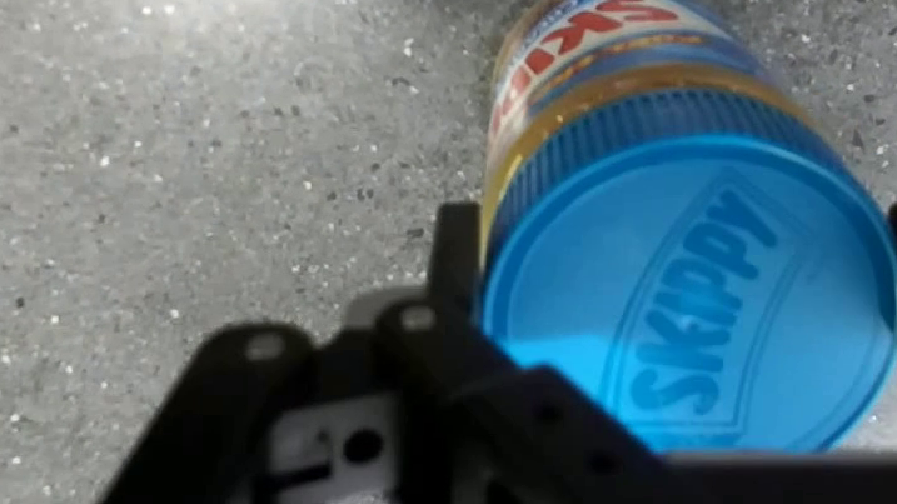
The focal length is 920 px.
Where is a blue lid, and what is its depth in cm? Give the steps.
Location: (694, 274)
Edges: (529, 159), (882, 383)
Span in pixels = √((882 − 529)² + (383 − 159)²) = 418 px
Actual span ≈ 7.1 cm
Distance from the camera = focal length × actual span / span in pixels = 920 × 7.1 / 418 = 15.6 cm
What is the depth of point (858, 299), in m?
0.15
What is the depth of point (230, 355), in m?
0.11
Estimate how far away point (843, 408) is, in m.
0.16
